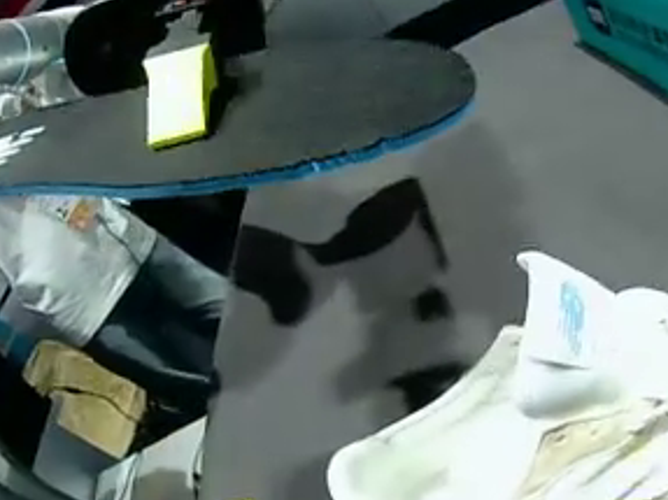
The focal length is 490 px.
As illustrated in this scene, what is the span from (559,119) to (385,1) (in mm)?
2130

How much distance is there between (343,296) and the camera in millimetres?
519

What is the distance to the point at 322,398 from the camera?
1.424ft

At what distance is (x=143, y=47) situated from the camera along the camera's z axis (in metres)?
0.23

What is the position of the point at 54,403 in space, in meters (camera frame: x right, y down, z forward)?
(-0.720, 0.337, 1.056)

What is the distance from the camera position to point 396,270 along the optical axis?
49.5 centimetres

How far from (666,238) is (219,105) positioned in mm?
332

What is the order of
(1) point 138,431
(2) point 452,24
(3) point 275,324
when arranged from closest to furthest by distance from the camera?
(3) point 275,324 < (1) point 138,431 < (2) point 452,24

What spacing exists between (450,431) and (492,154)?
1.257ft

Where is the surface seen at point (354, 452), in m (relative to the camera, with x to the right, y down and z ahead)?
(0.008, 0.098, 0.227)

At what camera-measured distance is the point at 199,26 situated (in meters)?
0.19

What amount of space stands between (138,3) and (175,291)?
41.37 inches

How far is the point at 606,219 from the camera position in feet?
1.22

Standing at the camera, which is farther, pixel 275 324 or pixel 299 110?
pixel 275 324

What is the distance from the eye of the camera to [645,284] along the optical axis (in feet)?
1.00

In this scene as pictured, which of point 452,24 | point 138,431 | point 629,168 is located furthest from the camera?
point 452,24

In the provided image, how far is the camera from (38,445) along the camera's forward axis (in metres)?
0.94

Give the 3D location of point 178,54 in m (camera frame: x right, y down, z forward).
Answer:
(-0.062, -0.075, 0.172)

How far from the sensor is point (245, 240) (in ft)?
2.58

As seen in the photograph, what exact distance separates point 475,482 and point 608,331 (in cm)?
10.8

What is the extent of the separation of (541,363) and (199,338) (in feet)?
4.00

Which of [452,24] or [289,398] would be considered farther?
[452,24]

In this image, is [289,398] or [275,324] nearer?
[289,398]
